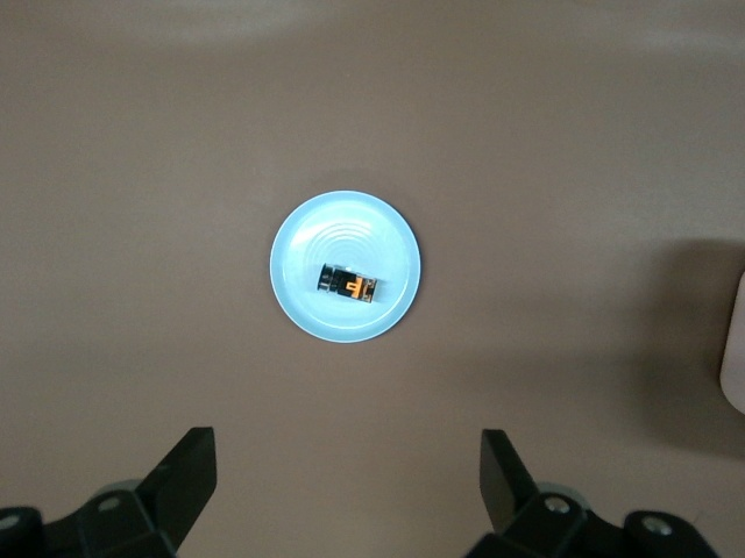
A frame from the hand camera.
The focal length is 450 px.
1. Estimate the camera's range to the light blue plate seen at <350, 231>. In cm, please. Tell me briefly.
Estimated at 56.0 centimetres.
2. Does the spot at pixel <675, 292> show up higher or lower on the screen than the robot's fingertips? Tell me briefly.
In the picture, the spot at pixel <675, 292> appears higher than the robot's fingertips.
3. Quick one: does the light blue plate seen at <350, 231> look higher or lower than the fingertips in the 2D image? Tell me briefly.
In the 2D image, the light blue plate seen at <350, 231> appears higher than the fingertips.
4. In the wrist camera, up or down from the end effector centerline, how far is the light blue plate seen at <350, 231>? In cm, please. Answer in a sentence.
Nudge it 9.2 centimetres up.
